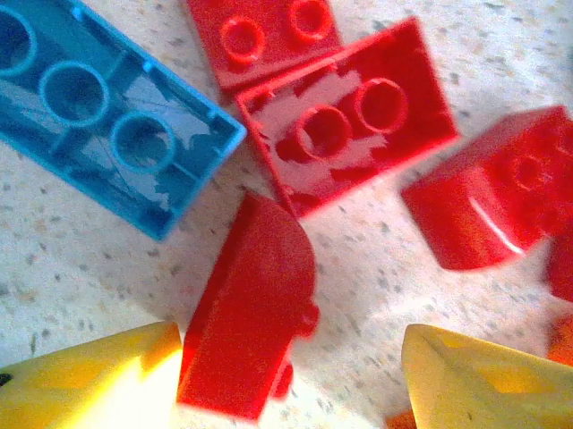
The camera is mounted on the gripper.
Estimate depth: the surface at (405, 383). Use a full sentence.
The surface at (405, 383) is at a depth of 119 millimetres.
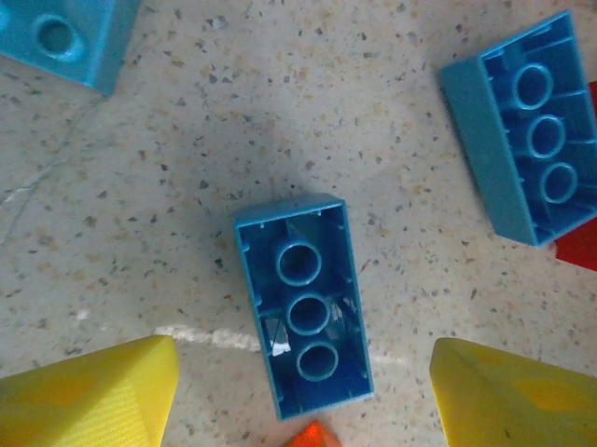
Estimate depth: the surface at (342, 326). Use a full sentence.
The surface at (342, 326) is at a depth of 123 millimetres.
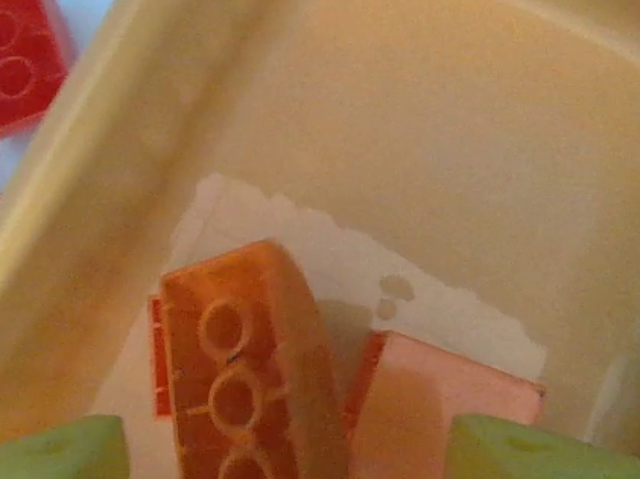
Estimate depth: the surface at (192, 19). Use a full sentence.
The surface at (192, 19) is at a depth of 138 millimetres.
